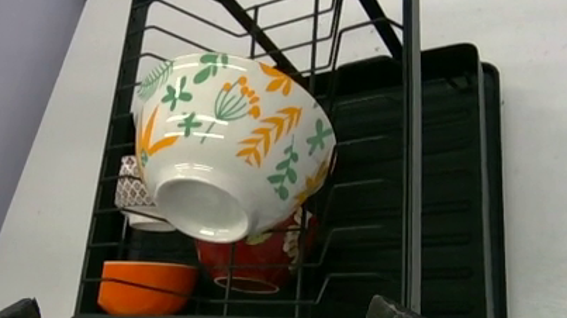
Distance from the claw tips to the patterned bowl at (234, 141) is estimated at 13 cm.
